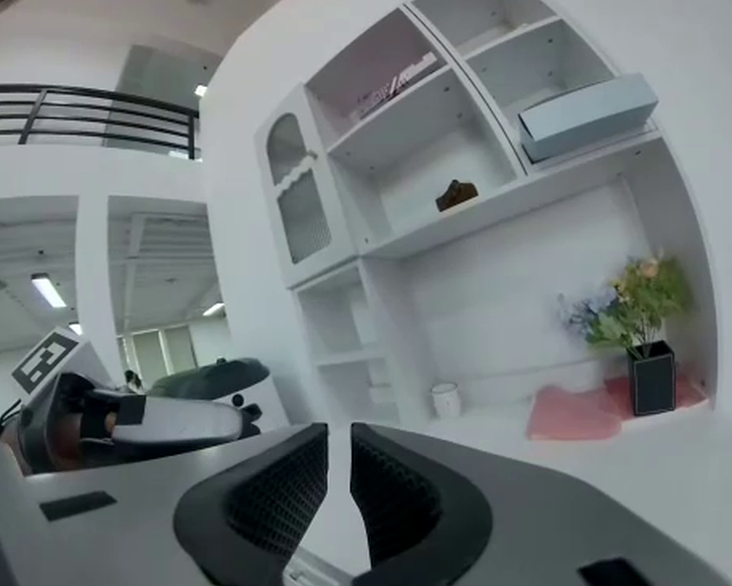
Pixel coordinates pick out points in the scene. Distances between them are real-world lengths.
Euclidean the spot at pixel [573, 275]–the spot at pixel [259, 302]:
144.9 centimetres
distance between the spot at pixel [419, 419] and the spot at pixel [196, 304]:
609.0 centimetres
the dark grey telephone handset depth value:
not in the image
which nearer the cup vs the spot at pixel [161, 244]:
the cup
